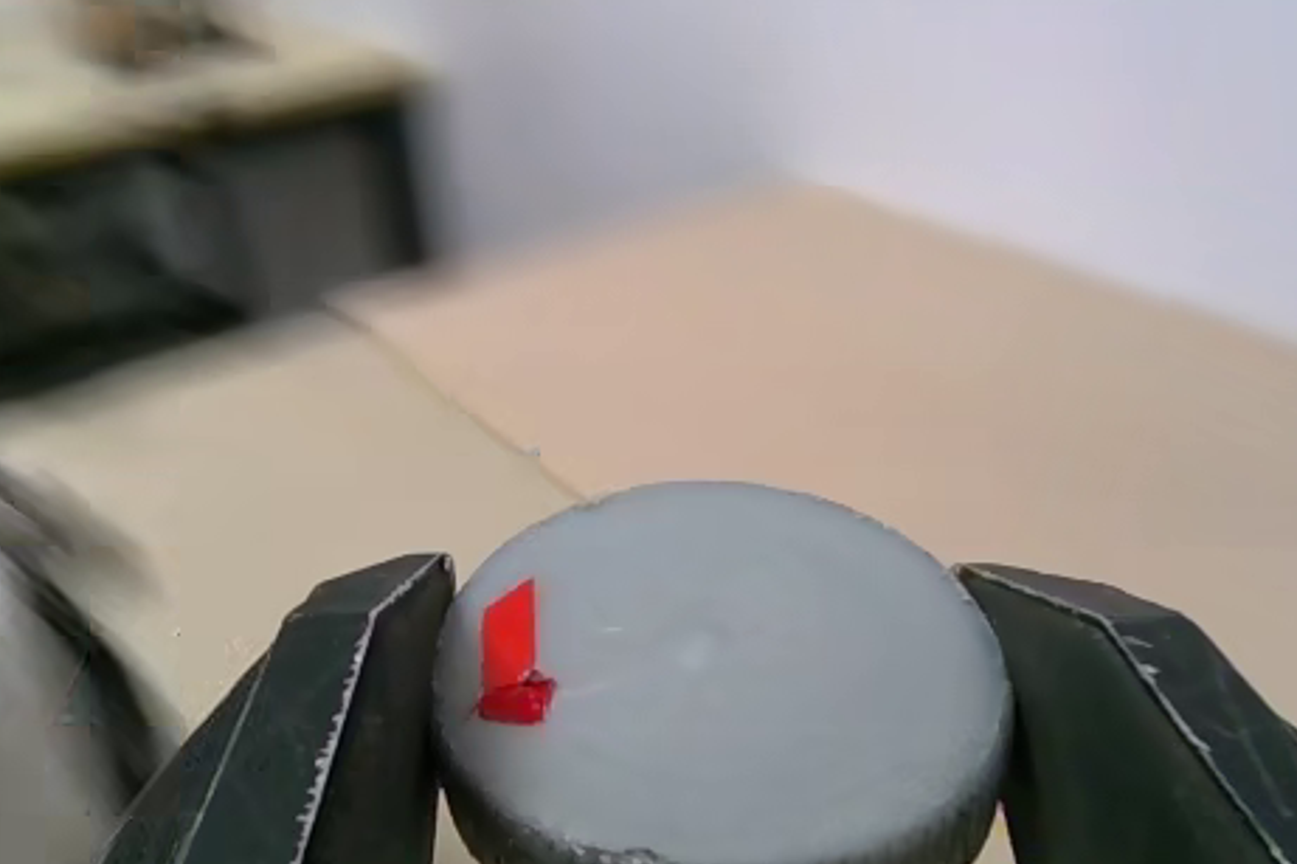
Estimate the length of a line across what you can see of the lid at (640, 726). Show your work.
Actual size ≈ 4.4 cm
Edge pixels: (434, 726), (1011, 726)
Size in the image = 1011 − 434 = 577 px
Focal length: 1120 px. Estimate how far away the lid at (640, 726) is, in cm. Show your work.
Distance = focal length × actual size ÷ size in the image = 1120 × 4.4 ÷ 577 = 8.5 cm
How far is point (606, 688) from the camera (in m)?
0.09
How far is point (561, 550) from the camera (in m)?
0.10
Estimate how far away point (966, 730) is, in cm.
8.2
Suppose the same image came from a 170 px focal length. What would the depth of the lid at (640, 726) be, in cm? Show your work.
Distance = focal length × actual size ÷ size in the image = 170 × 4.4 ÷ 577 = 1.3 cm
